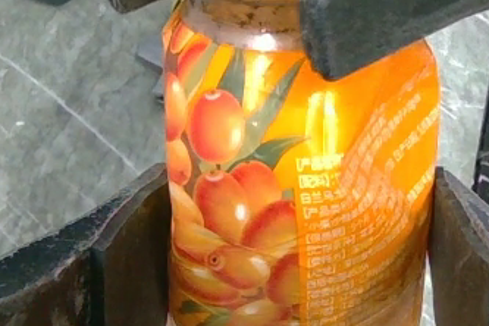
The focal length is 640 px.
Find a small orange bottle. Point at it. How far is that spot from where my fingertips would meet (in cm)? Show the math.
Where the fingertips would meet: pixel (307, 181), depth ≈ 14.9 cm
Small orange bottle: pixel (301, 153), depth ≈ 10.1 cm
Ahead = object depth - fingertip depth = 10.1 - 14.9 = -4.8 cm
Right of the fingertips ≈ 0.1 cm
Down from the fingertips ≈ -1.0 cm
Straight-line distance = √(ahead² + right² + down²) = √((-4.8)² + 0.1² + (-1.0)²) = 4.9 cm
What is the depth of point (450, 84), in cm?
58.4
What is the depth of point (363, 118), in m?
0.104
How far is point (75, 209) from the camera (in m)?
0.443
